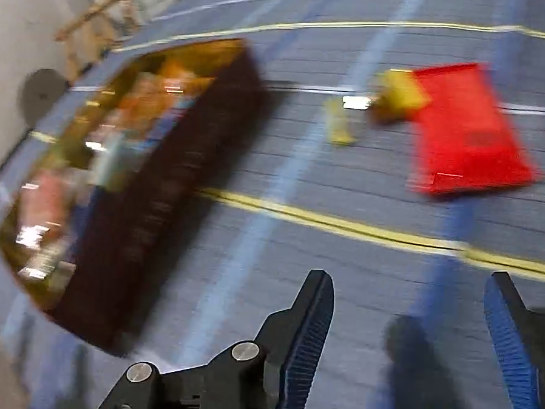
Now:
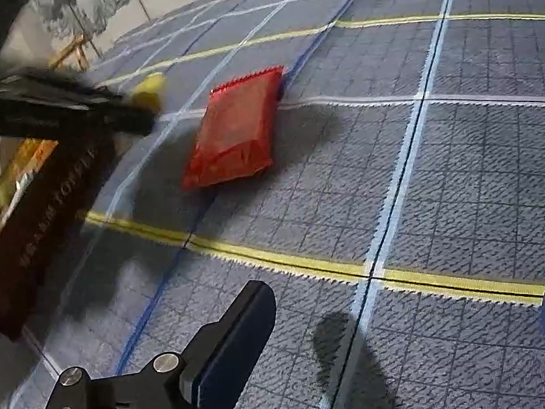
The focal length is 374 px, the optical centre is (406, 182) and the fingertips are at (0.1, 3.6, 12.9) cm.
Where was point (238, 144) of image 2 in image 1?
[493, 149]
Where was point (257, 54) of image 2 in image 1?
[427, 41]
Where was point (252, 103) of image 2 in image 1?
[476, 103]
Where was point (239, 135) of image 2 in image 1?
[485, 138]
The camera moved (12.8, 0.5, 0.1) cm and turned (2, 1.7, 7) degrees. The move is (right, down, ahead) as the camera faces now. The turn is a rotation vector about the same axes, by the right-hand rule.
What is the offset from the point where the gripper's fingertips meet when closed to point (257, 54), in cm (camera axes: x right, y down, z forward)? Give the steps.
Same point in image 1: (427, 41)
Lens distortion: too large to triangulate
Depth ≈ 30.4 cm
Right of the camera ≈ -13.5 cm
Down from the camera ≈ -11.4 cm
Offset = (right, down, depth) − fingertips = (-13.5, -11.4, 30.4) − (0.1, 3.6, 12.9) = (-13.6, -15.0, 17.5) cm
Between the fingers? no
